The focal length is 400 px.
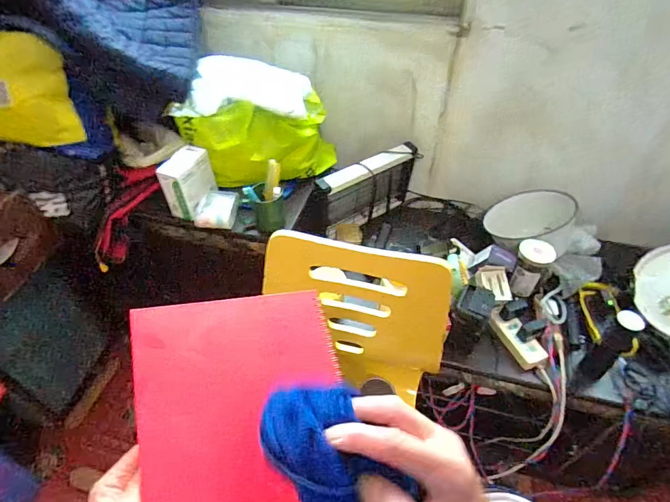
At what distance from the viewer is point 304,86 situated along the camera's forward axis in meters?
1.11

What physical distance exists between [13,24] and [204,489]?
1068mm

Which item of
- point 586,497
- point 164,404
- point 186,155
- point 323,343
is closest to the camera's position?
point 164,404

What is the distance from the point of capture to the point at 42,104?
3.175 ft

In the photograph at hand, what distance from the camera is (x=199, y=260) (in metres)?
1.12

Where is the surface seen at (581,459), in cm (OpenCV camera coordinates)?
(70.3, 59.4, 113.2)

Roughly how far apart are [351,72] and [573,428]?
1.22 m

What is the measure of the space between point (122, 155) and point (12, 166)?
0.837 feet

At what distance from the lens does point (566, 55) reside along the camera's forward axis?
103.3cm

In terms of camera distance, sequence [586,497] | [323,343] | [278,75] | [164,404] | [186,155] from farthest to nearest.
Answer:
[586,497] > [278,75] > [186,155] > [323,343] > [164,404]

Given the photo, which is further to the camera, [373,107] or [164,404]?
[373,107]

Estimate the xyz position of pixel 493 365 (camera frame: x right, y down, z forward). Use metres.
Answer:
(0.402, 0.291, 1.010)

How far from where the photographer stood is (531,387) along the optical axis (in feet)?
3.18

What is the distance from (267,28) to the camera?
1186 millimetres

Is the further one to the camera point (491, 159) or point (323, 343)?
point (491, 159)

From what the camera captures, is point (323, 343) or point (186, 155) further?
point (186, 155)

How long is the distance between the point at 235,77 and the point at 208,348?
88.4 centimetres

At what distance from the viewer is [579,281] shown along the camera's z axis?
1068 millimetres

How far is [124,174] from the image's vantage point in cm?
114.2

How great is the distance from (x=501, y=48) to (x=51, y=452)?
74.56 inches

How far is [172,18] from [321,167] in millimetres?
585

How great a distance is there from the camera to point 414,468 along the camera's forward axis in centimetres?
23.8

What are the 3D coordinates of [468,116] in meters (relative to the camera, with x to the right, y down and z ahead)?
(0.410, -0.414, 1.224)
